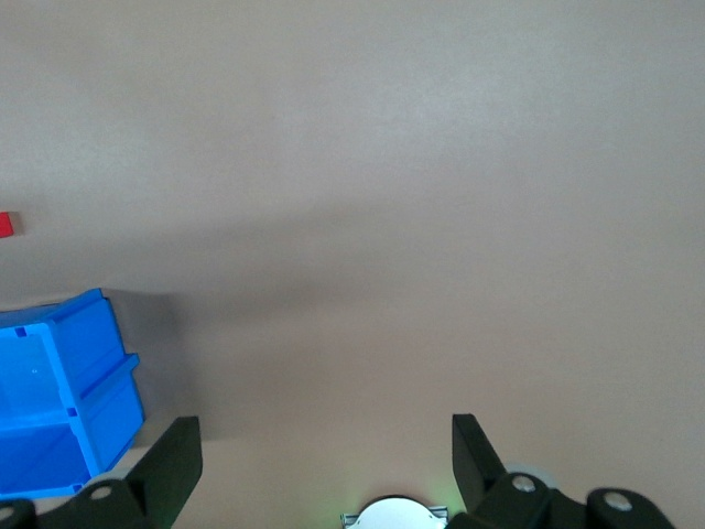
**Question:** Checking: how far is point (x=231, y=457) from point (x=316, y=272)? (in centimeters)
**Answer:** 36.8 cm

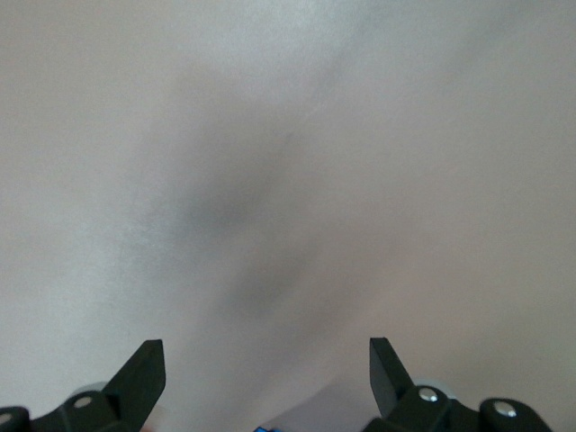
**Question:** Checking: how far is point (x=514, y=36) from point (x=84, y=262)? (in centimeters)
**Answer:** 44.2 cm

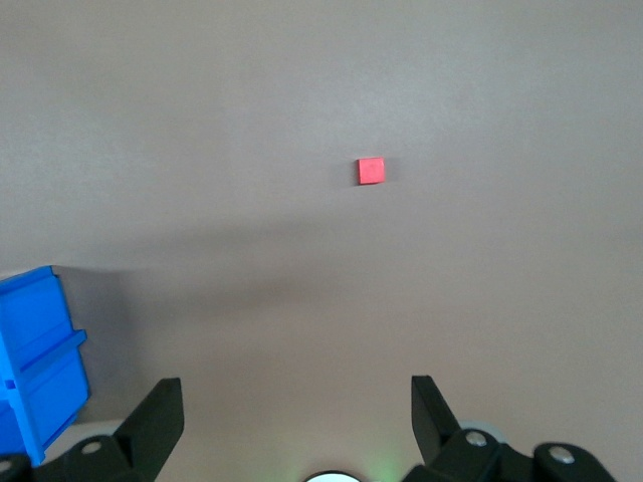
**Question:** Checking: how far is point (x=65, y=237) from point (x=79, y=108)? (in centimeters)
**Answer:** 20.2 cm

